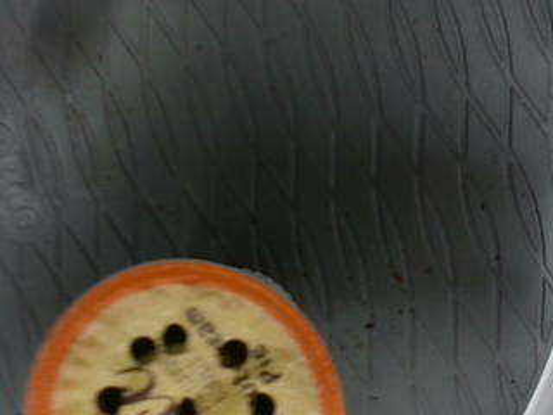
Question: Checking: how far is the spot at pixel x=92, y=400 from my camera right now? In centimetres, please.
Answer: Around 8.6 cm.

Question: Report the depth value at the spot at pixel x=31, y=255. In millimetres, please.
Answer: Around 131 mm.

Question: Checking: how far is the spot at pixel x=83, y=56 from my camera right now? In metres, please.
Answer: Around 0.128 m.

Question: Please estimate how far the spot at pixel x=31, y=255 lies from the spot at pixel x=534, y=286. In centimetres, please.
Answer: Around 11.9 cm.

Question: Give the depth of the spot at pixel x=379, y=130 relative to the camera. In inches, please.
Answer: Around 4.8 in.

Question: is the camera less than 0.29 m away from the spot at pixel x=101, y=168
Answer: Yes.

